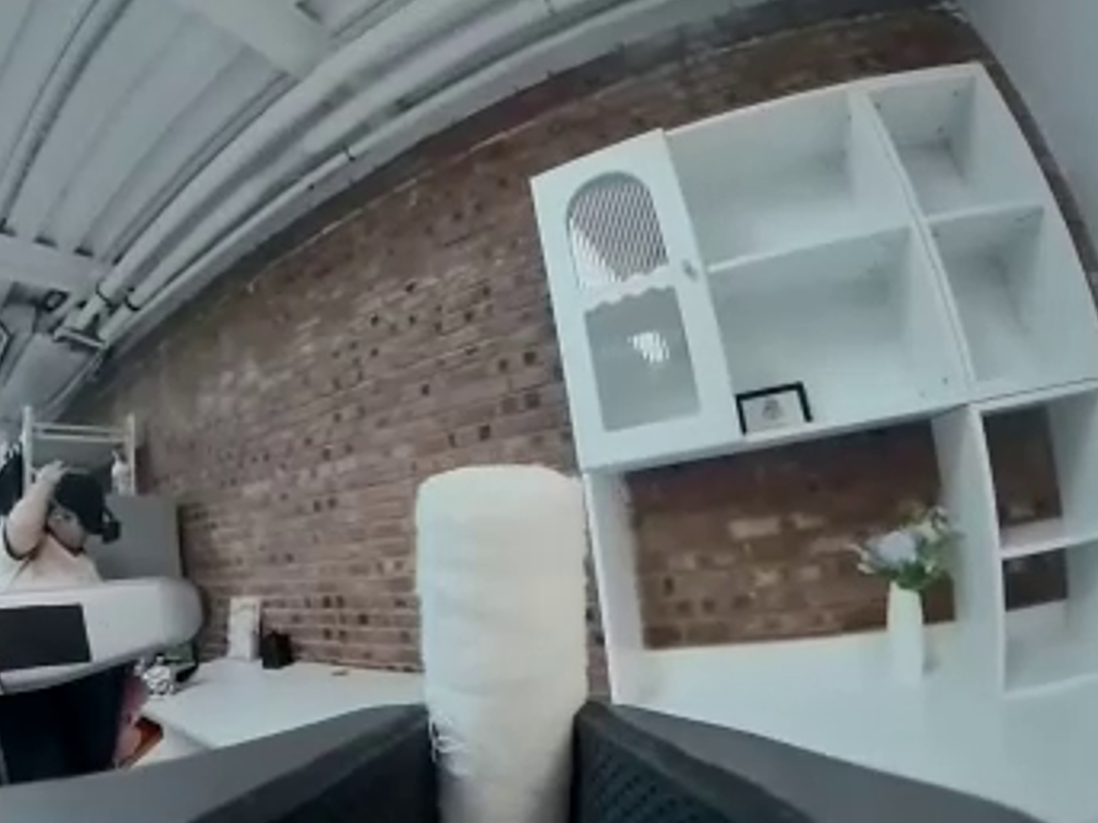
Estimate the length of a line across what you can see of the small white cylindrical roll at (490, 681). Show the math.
Physical span: about 3.6 cm
Edge pixels: (424, 684), (587, 678)
Span in pixels = sqrt((587 - 424)^2 + (684 - 678)^2) = 163 px
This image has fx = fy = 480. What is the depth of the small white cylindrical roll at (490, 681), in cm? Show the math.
Distance from the camera = focal length * physical span / span in pixels = 480 * 3.6 / 163 = 10.6 cm
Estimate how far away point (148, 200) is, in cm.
191.8
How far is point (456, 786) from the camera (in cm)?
9.7
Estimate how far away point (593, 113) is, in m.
1.280
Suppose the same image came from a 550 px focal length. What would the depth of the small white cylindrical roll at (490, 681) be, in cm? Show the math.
Distance from the camera = focal length * physical span / span in pixels = 550 * 3.6 / 163 = 12.1 cm
